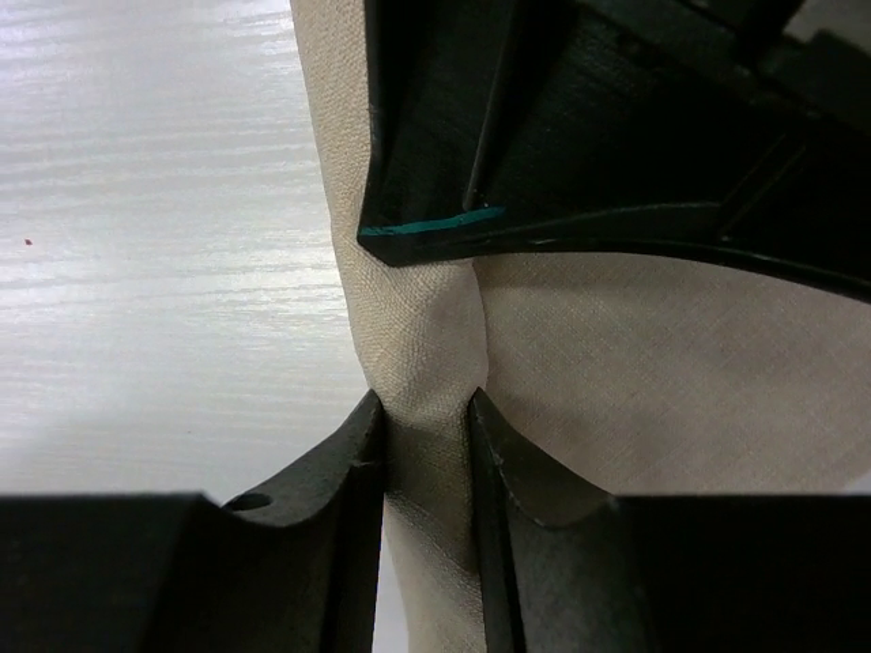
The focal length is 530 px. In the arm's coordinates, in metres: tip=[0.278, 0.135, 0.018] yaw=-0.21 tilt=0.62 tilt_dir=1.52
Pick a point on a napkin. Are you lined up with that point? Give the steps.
Napkin: pixel (422, 340)
Going straight down, the gripper lands at: (426, 402)
Error right in the image: about 0.001 m
Error up in the image: about 0.023 m
Image right, in the arm's axes = (cos(yaw), sin(yaw)) = (cos(-0.21), sin(-0.21)) = (0.978, -0.208)
Image up, in the arm's axes = (-sin(yaw), cos(yaw)) = (0.208, 0.978)
Move = error right * image right + error up * image up = 0.001 * (0.978, -0.208) + 0.023 * (0.208, 0.978) = (0.006, 0.022) m
New position = tip + move = (0.278, 0.135) + (0.006, 0.022) = (0.284, 0.157) m
Length of the move = sqrt(0.006^2 + 0.022^2) = 0.023 m
Lined up (within 0.02 m)? 0.023 >= 0.02, so no
